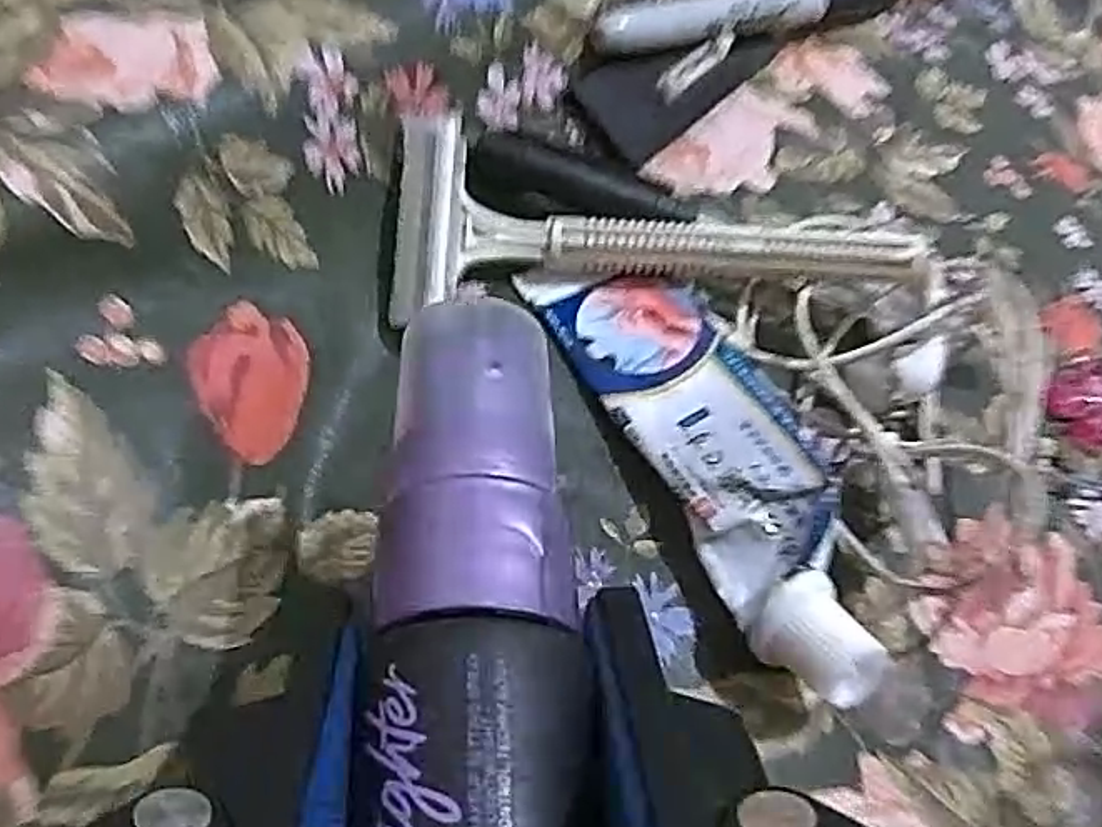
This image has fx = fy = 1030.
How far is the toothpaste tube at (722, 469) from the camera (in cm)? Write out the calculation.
Actual size ~ 2.6 cm
Edges: (679, 498), (798, 420)
Apparent size = sqrt((798 - 679)**2 + (498 - 420)**2) = 142 px
Depth = focal length * actual size / apparent size = 1030 * 2.6 / 142 = 18.9 cm
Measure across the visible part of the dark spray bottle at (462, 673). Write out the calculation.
Actual size ~ 2.3 cm
Edges: (364, 673), (591, 673)
Apparent size = 591 - 364 = 227 px
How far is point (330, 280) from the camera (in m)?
0.190
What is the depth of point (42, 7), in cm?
18.2
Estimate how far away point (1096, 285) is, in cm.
24.7
